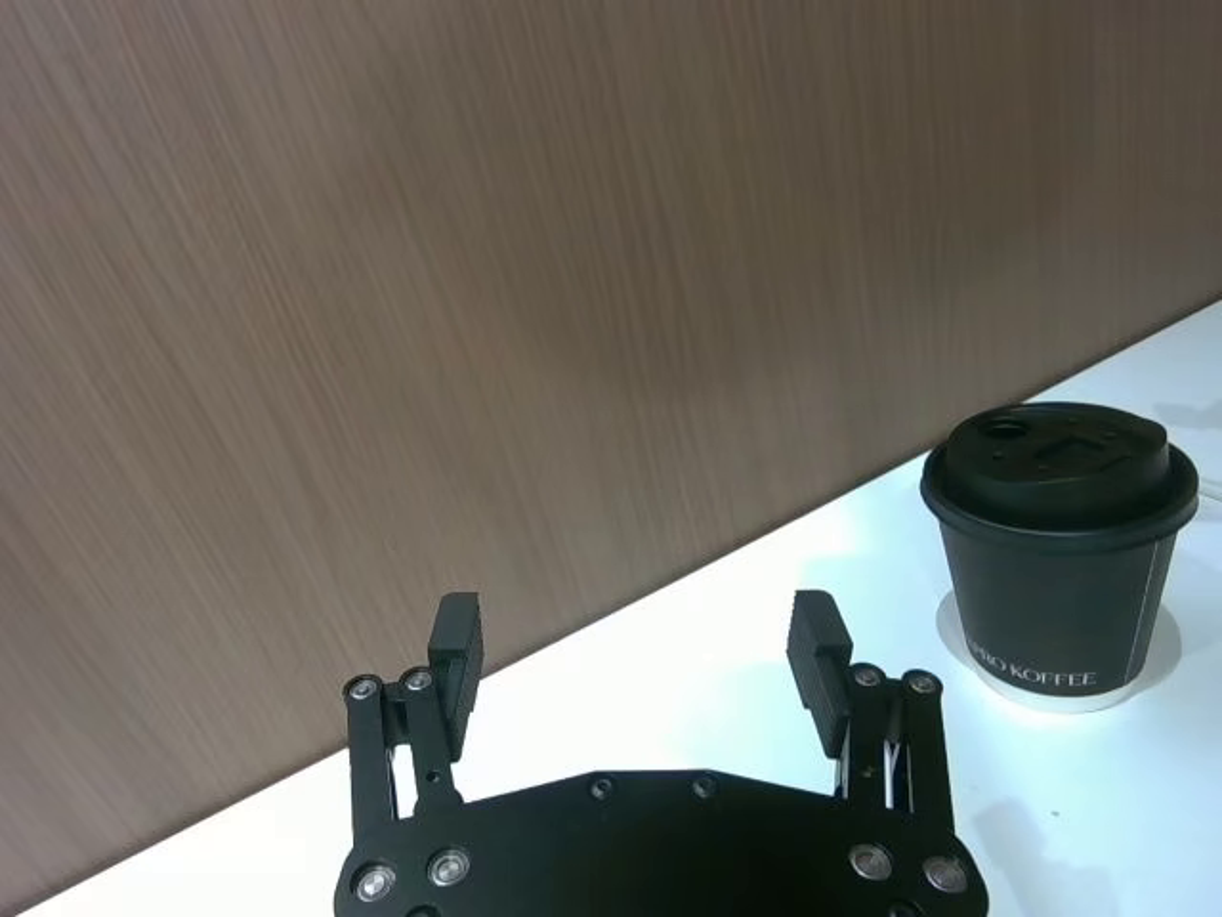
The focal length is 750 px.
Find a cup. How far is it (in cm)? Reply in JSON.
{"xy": [1062, 501], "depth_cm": 25.3}
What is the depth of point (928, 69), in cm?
42.3
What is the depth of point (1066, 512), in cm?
25.3
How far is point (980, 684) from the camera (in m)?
0.32
